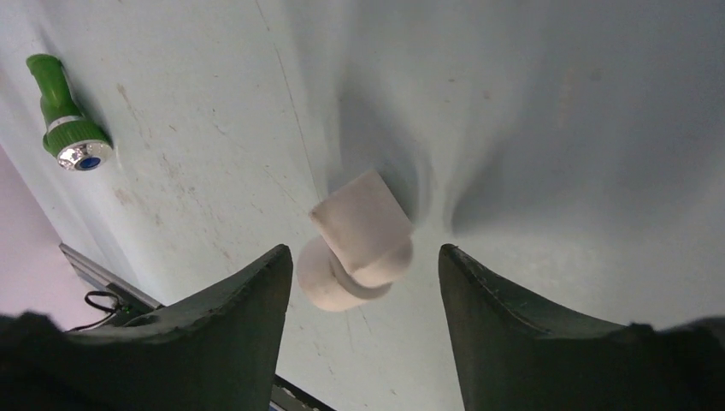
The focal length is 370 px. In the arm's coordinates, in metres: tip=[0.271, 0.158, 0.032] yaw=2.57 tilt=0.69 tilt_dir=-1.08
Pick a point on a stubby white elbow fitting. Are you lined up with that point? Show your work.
Stubby white elbow fitting: pixel (361, 222)
Going straight down, the gripper lands at: (363, 250)
Error right in the picture: about -0.001 m
Error up in the picture: about 0.013 m
Picture right, in the arm's axes = (cos(yaw), sin(yaw)) = (cos(2.57), sin(2.57)) = (-0.841, 0.541)
Picture up, in the arm's axes = (-sin(yaw), cos(yaw)) = (-0.541, -0.841)
Move = error right * picture right + error up * picture up = -0.001 * (-0.841, 0.541) + 0.013 * (-0.541, -0.841) = (-0.006, -0.011) m
Goal = tip + move = (0.271, 0.158) + (-0.006, -0.011) = (0.265, 0.147) m
Distance to move = sqrt((-0.006)^2 + (-0.011)^2) = 0.013 m
Lined up (within 0.02 m)? 0.013 < 0.02, so yes
